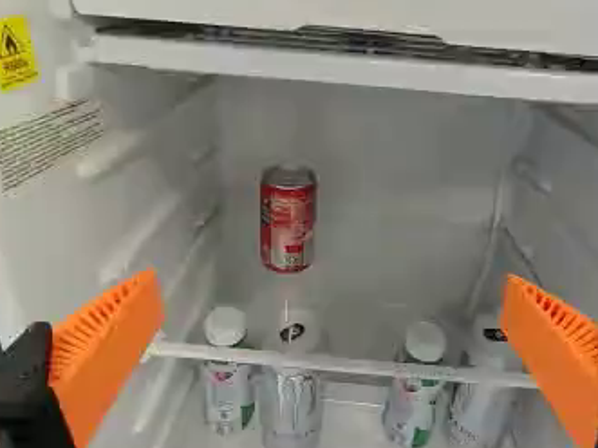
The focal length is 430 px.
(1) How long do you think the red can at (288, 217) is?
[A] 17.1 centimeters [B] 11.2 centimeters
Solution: [B] 11.2 centimeters
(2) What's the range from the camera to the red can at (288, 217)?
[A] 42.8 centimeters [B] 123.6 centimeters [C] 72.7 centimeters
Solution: [A] 42.8 centimeters
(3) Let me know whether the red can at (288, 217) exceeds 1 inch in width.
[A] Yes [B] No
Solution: [A] Yes
